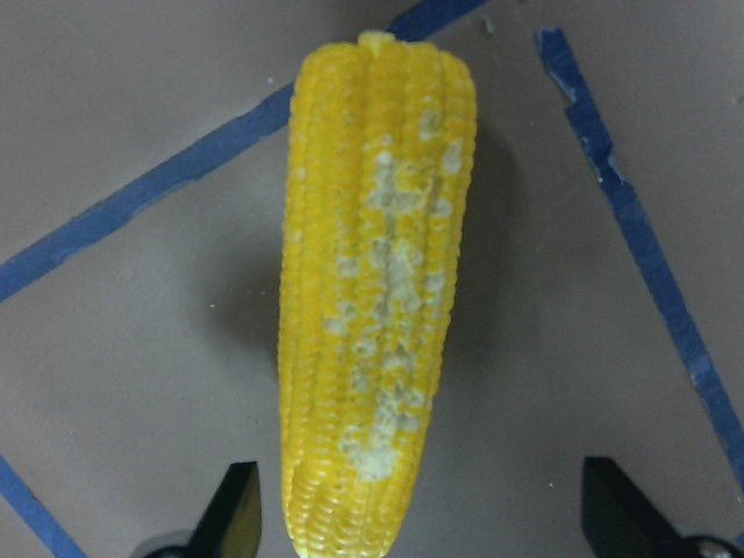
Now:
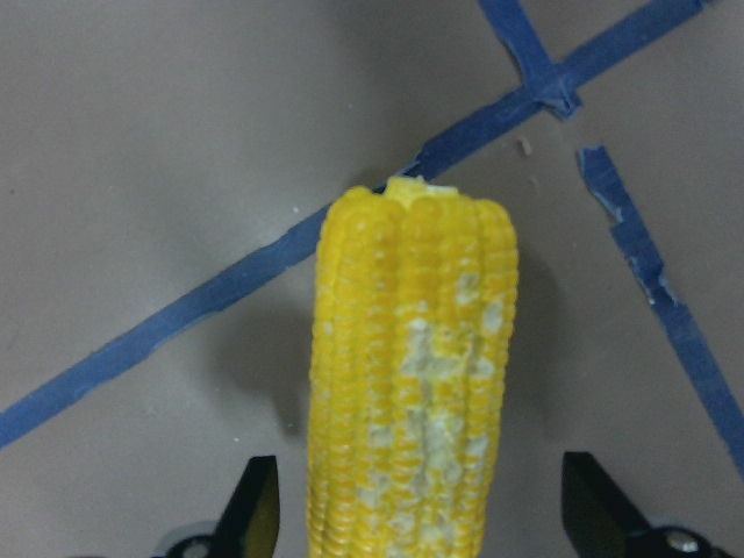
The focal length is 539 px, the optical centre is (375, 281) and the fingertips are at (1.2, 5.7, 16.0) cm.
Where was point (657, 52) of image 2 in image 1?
out of view
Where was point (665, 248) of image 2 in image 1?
[614, 129]
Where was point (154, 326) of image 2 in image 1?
[133, 192]
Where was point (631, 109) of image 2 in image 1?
out of view
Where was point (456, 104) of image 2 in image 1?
out of view
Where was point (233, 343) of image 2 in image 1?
[209, 211]
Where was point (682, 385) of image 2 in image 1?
[626, 261]
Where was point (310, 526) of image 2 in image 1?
[282, 368]
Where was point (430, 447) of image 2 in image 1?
[392, 279]
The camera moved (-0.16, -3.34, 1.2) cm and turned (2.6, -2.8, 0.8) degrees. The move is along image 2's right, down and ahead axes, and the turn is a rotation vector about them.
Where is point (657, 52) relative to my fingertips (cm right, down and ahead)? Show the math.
Match in image 1: out of view, so can't triangulate
Depth ≈ 15.6 cm
Right of the camera = (x - centre x) * depth / focal length = (657 - 375) * 15.6 / 539 = 8.2 cm
Down from the camera = (y - centre y) * depth / focal length = (52 - 281) * 15.6 / 539 = -6.6 cm
Offset = (right, down, depth) - fingertips = (8.2, -6.6, 15.6) - (1.2, 5.7, 16.0) = (7.0, -12.3, -0.4) cm
Between the fingers? no
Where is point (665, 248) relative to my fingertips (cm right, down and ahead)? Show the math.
Match in image 1: (614, 129)
Lens distortion: small
Without the rotation = (614, 129) rotated by (-2.6, 2.8, -0.8) degrees = (641, 148)
Parallax in y = 148 - 248 = -100 px
Pixels from centre = 148 - 281 = -133 px
Depth = (focal length * move down - pixels from centre * move ahead) / parallax = (539 * (-3.34) - (-133) * 1.2) / (-100) = (-1800.26 - (-159.6)) / (-100) = -1640.66 / (-100) = 16.4 cm
Right of the camera = (x - centre x) * depth / focal length = (665 - 375) * 16.4 / 539 = 8.8 cm
Down from the camera = (y - centre y) * depth / focal length = (248 - 281) * 16.4 / 539 = -1.0 cm
Offset = (right, down, depth) - fingertips = (8.8, -1.0, 16.4) - (1.2, 5.7, 16.0) = (7.6, -6.7, 0.4) cm
Between the fingers? no
